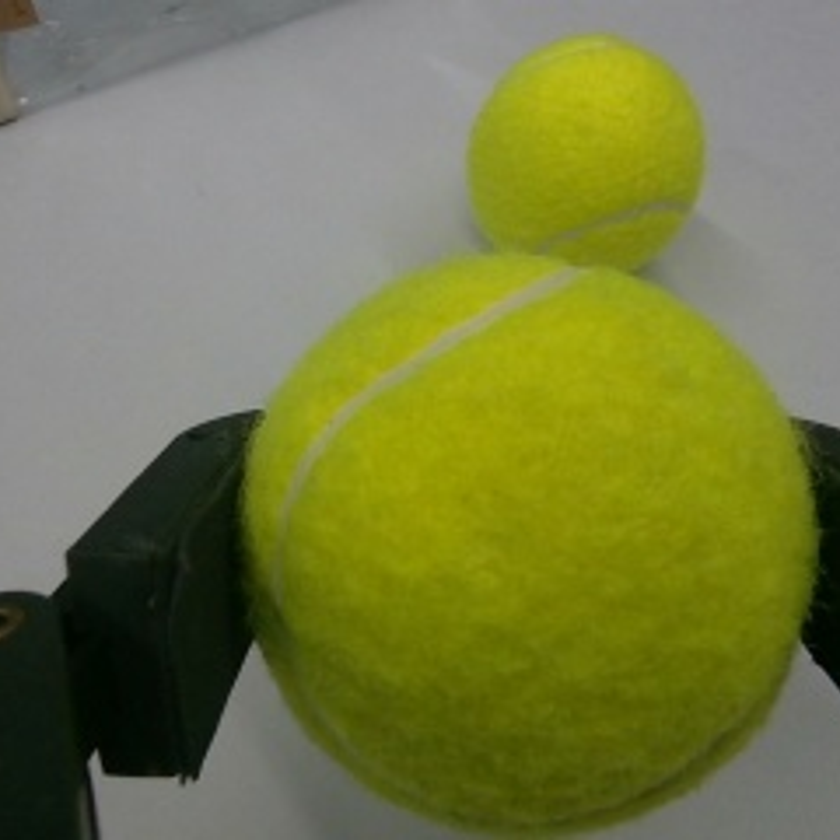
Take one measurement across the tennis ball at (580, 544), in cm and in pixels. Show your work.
True size ≈ 5.7 cm
Endpoints: (246, 544), (813, 544)
Apparent size = 813 - 246 = 567 px
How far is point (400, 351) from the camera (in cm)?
7.3
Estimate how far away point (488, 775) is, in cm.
7.0
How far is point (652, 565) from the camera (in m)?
0.07
